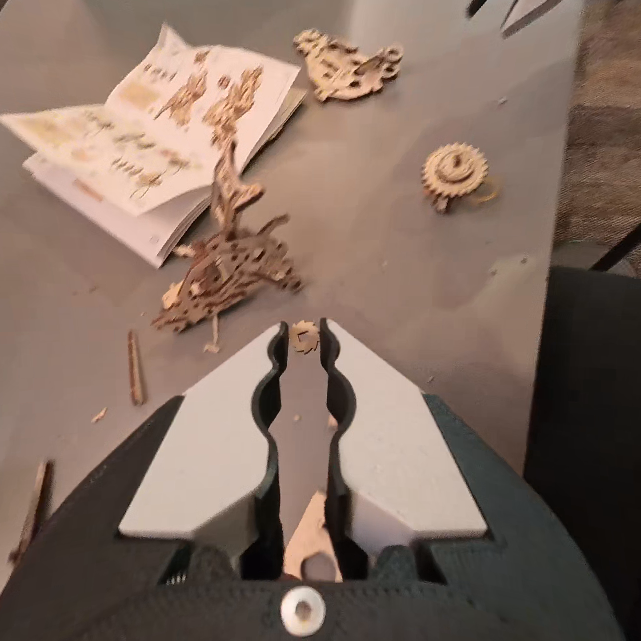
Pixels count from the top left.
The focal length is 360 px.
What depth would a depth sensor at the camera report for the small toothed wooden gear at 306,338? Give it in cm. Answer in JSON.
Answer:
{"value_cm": 14.9}
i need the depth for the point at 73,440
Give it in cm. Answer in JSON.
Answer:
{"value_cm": 21.6}
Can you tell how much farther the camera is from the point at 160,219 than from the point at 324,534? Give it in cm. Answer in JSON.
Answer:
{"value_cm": 8.5}
